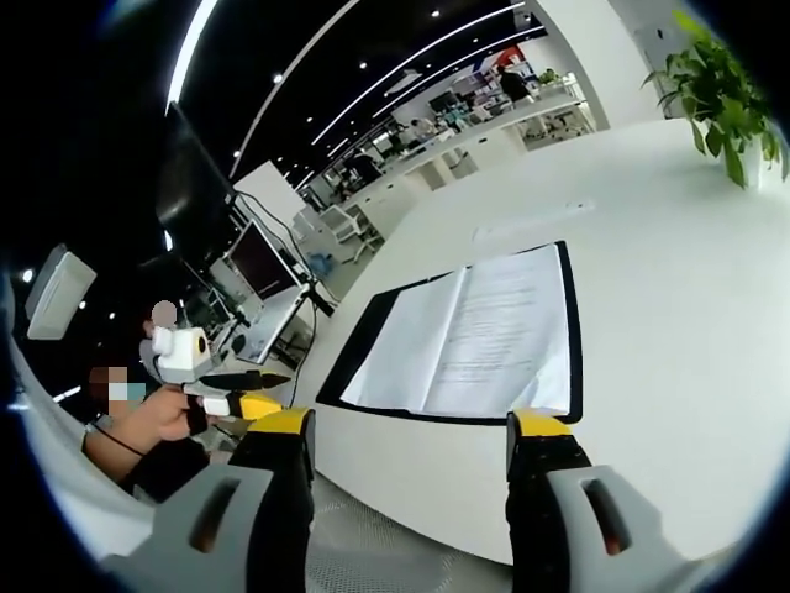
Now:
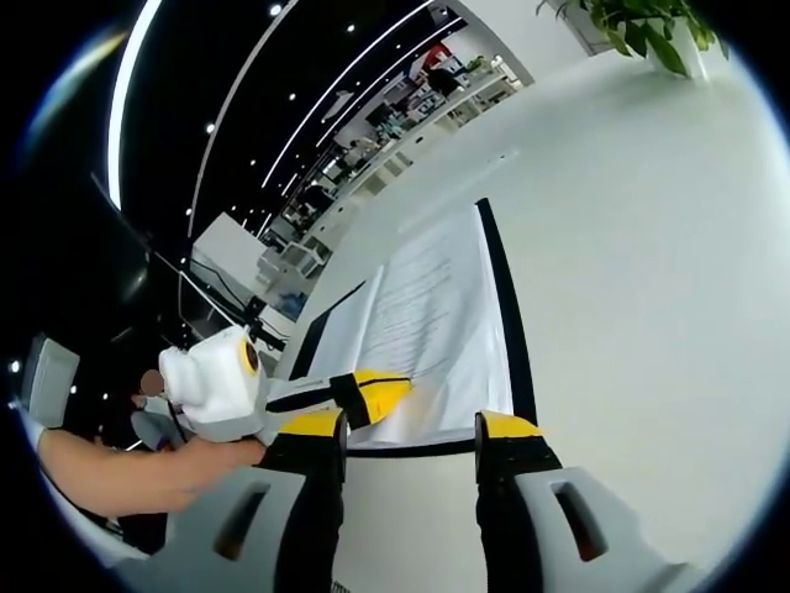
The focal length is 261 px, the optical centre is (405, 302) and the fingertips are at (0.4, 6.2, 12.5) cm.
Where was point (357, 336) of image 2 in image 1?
[442, 324]
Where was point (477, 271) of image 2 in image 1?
[558, 303]
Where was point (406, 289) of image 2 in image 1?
[493, 297]
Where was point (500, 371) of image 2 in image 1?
[569, 378]
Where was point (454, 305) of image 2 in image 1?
[538, 325]
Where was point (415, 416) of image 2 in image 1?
[504, 397]
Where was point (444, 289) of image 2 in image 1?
[529, 310]
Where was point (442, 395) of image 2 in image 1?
[532, 386]
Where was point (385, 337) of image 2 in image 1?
[473, 332]
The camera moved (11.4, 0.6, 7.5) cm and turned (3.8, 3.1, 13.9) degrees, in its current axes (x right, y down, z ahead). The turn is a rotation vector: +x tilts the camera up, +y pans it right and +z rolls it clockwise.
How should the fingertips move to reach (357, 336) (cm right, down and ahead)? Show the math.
In image 1: (442, 324)
Lens distortion: small
Corrected for the turn = (442, 324) rotated by (-3.8, -3.1, -13.9) degrees = (434, 333)
Disparity in x = 434 - 357 = 77 px
Pixels from centre = 434 - 405 = 29 px
Depth = (focal length * move right - pixels from centre * move ahead) / disparity = (261 * 11.4 - 29 * 7.5) / 77 = (2975.4 - 217.5) / 77 = 2757.9 / 77 = 35.8 cm
Right of the camera: about -6.7 cm
Down from the camera: about 4.8 cm
From the fingertips = (right, down, depth) - fingertips = (-6.7, 4.8, 35.8) - (0.4, 6.2, 12.5) = (-7.1, -1.4, 23.3) cm
Would the fingertips close on that exact spot? no
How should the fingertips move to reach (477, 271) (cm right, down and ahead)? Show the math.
In image 1: (558, 303)
Lens distortion: too large to triangulate
Depth: about 25.1 cm
Right of the camera: about 7.1 cm
Down from the camera: about -3.1 cm
From the fingertips = (right, down, depth) - fingertips = (7.1, -3.1, 25.1) - (0.4, 6.2, 12.5) = (6.7, -9.3, 12.6) cm
Would the fingertips close on that exact spot? no
